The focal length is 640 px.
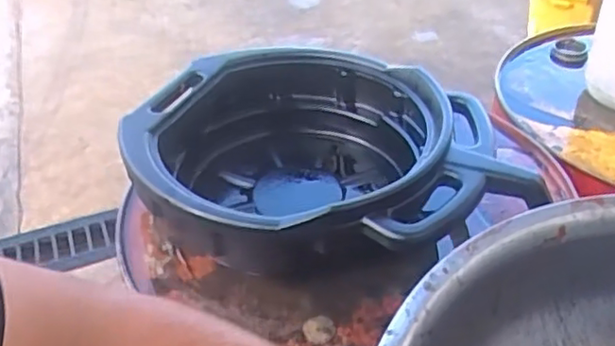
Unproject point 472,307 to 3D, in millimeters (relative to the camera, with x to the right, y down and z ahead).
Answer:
(142, 116, 549)

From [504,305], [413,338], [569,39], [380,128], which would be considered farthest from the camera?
[569,39]

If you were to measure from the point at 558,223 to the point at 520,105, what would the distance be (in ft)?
1.83

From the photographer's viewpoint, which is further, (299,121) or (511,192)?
(299,121)

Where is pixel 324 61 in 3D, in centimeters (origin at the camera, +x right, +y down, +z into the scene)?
(2.5, -16.5, 94.6)

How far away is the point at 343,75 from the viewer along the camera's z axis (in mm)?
946

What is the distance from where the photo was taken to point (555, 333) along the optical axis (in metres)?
0.61

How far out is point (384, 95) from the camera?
0.94 m

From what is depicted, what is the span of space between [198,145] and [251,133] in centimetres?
8.2

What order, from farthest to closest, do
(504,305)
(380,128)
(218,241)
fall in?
(380,128) → (218,241) → (504,305)

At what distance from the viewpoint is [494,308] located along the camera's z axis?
0.57m

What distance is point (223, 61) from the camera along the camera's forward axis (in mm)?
923

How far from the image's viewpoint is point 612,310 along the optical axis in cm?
60.9

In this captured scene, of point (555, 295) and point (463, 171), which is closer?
point (555, 295)

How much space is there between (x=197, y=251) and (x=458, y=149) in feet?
1.09

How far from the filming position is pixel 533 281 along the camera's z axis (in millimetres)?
586

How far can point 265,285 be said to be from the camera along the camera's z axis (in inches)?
29.11

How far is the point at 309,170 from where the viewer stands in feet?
2.97

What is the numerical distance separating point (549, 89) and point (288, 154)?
50.1 cm

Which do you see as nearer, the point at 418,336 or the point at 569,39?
the point at 418,336

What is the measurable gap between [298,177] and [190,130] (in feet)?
0.60

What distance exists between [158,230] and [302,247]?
0.24 meters

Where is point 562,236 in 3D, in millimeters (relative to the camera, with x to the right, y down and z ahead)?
(226, 56, 560)
